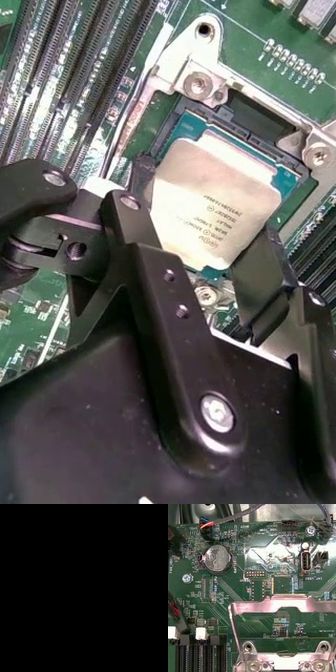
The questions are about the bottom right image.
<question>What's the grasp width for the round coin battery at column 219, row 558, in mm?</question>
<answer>roughly 23mm</answer>
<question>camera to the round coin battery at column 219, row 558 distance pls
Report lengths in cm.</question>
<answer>roughly 16.1cm</answer>
